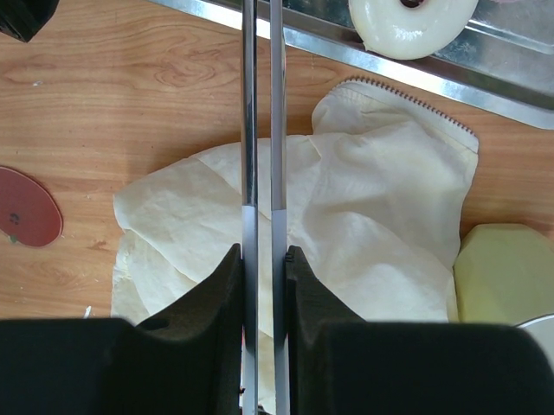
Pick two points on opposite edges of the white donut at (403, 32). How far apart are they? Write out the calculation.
True size ~ 5.8 cm
Edges: (356, 29), (462, 29)
Apparent size = 462 - 356 = 106 px
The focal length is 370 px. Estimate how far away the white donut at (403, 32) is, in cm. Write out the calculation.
Distance = focal length * true size / apparent size = 370 * 5.8 / 106 = 20.2 cm
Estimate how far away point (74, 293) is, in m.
0.387
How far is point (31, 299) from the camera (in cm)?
40.1
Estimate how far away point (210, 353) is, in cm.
6.0
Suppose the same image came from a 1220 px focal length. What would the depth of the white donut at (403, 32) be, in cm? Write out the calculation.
Distance = focal length * true size / apparent size = 1220 * 5.8 / 106 = 66.8 cm
